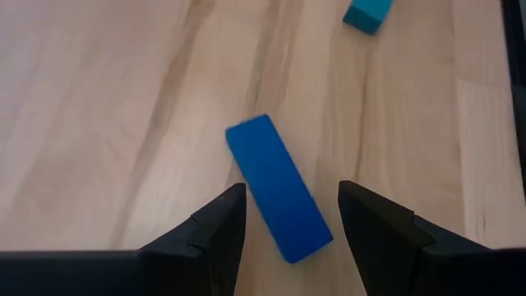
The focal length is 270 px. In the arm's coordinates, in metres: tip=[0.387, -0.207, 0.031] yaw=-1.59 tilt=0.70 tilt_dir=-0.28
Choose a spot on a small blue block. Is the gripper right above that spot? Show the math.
Small blue block: pixel (288, 206)
Spot straight below the gripper: (279, 203)
Gap right in the picture: about 0.004 m
Gap up in the picture: about -0.001 m
Picture right, in the arm's axes = (cos(yaw), sin(yaw)) = (cos(-1.59), sin(-1.59)) = (-0.019, -1.000)
Picture up, in the arm's axes = (-sin(yaw), cos(yaw)) = (1.000, -0.019)
Move = gap right * picture right + gap up * picture up = 0.004 * (-0.019, -1.000) + (-0.001) * (1.000, -0.019) = (-0.001, -0.004) m
Target = tip + move = (0.387, -0.207) + (-0.001, -0.004) = (0.386, -0.211) m
Length of the move = sqrt((-0.001)^2 + (-0.004)^2) = 0.004 m
Lined up (within 0.02 m)? 0.004 < 0.02, so yes
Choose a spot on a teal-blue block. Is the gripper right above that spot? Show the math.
Teal-blue block: pixel (367, 11)
Spot straight below the gripper: (279, 203)
Gap right in the picture: about 0.059 m
Gap up in the picture: about 0.121 m
Picture right, in the arm's axes = (cos(yaw), sin(yaw)) = (cos(-1.59), sin(-1.59)) = (-0.019, -1.000)
Picture up, in the arm's axes = (-sin(yaw), cos(yaw)) = (1.000, -0.019)
Move = gap right * picture right + gap up * picture up = 0.059 * (-0.019, -1.000) + 0.121 * (1.000, -0.019) = (0.120, -0.061) m
Target = tip + move = (0.387, -0.207) + (0.120, -0.061) = (0.507, -0.268) m
Length of the move = sqrt(0.120^2 + (-0.061)^2) = 0.135 m
Lined up (within 0.02 m)? 0.135 >= 0.02, so no
